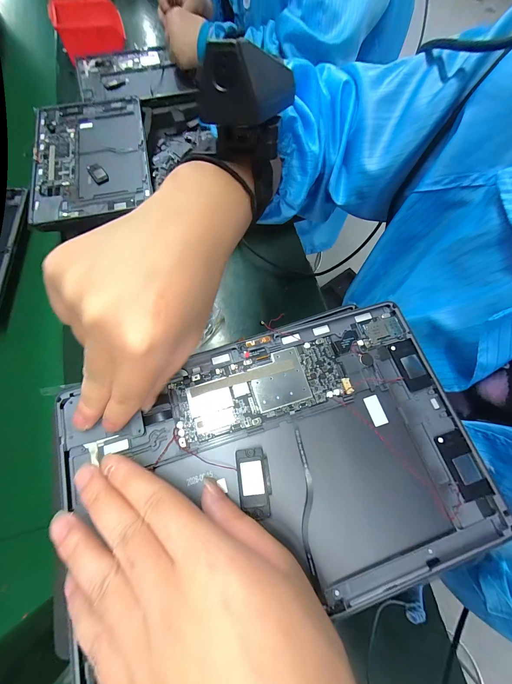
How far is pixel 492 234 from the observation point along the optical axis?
17.1 cm

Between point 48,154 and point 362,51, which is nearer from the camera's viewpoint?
point 48,154

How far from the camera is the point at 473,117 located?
0.176 meters

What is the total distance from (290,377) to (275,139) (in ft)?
0.477

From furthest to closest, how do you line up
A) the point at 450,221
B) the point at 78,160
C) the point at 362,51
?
the point at 362,51
the point at 78,160
the point at 450,221

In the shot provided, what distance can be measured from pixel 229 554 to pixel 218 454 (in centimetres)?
6.4

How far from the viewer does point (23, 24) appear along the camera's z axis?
3.039ft

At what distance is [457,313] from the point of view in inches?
7.53

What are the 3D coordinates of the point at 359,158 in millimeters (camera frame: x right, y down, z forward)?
(89, -156, 224)

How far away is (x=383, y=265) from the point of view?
27.4 cm

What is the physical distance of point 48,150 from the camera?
0.409 metres

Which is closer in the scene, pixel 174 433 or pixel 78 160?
pixel 174 433

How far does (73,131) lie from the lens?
0.427 m

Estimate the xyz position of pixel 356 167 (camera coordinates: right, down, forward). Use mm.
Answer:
(87, -151, 228)

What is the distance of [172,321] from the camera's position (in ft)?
0.402

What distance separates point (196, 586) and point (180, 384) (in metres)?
0.108

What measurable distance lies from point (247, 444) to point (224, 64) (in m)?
0.201

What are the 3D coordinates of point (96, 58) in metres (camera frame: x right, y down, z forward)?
(-0.328, -0.581, 0.539)

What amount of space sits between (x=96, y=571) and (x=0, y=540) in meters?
0.333

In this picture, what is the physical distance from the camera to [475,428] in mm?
187

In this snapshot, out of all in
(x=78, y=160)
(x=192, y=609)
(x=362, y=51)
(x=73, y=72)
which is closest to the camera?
(x=192, y=609)

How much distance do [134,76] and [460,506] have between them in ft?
2.716

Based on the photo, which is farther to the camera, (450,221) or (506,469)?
(450,221)
